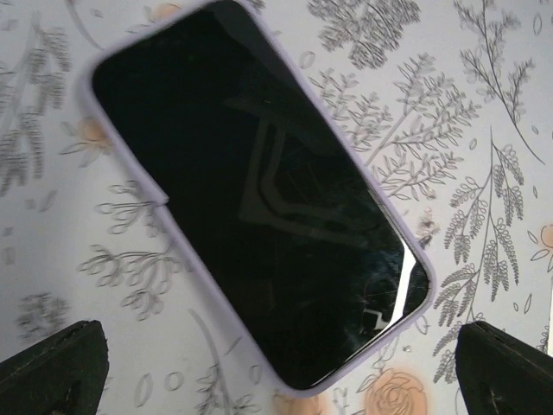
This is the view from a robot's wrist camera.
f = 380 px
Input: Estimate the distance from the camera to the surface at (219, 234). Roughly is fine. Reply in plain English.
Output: The z-distance from the camera to the surface at (219, 234) is 14 cm.
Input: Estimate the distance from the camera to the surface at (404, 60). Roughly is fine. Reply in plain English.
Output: The z-distance from the camera to the surface at (404, 60) is 17 cm.
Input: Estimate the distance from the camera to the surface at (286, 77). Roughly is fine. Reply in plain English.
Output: The z-distance from the camera to the surface at (286, 77) is 15 cm.
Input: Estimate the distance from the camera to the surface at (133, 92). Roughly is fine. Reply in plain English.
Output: The z-distance from the camera to the surface at (133, 92) is 14 cm.
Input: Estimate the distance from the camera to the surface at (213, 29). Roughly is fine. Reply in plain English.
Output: The z-distance from the camera to the surface at (213, 29) is 15 cm.
